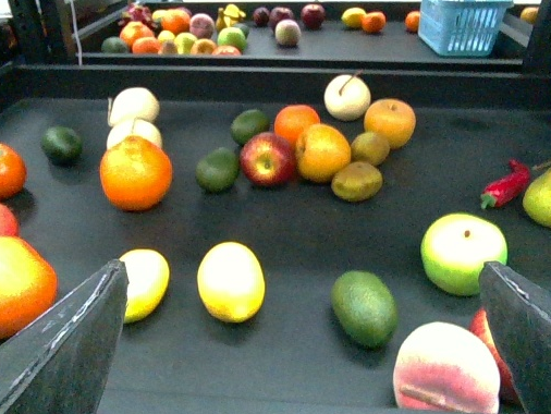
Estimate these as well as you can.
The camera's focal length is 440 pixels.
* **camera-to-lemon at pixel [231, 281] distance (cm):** 43
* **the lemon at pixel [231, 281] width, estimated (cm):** 7
